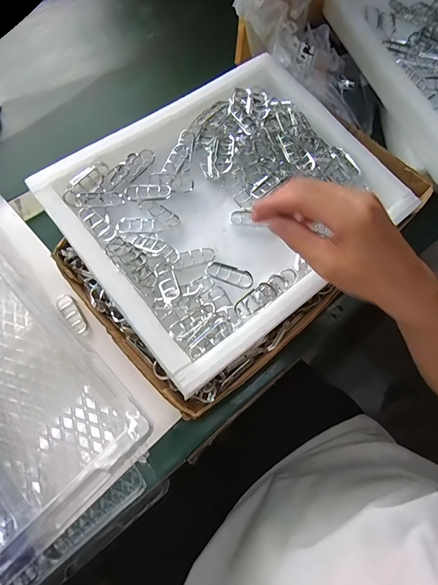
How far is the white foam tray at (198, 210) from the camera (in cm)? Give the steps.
Edges: (106, 292), (328, 110)
Physical size: about 32.7 cm
Apparent size = sqrt((328 - 106)^2 + (292 - 110)^2) = 287 px
Focal length: about 350 px
Distance from the camera = focal length * physical size / apparent size = 350 * 32.7 / 287 = 39.9 cm
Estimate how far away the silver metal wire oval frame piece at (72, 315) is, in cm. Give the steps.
Edges: (60, 296), (86, 333)
Physical size: about 5.2 cm
Apparent size = sqrt((86 - 60)^2 + (333 - 296)^2) = 45 px
Distance from the camera = focal length * physical size / apparent size = 350 * 5.2 / 45 = 40.4 cm
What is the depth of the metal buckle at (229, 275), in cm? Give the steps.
Edges: (206, 267), (253, 283)
Physical size: about 5.3 cm
Apparent size = sqrt((253 - 206)^2 + (283 - 267)^2) = 50 px
Distance from the camera = focal length * physical size / apparent size = 350 * 5.3 / 50 = 37.1 cm
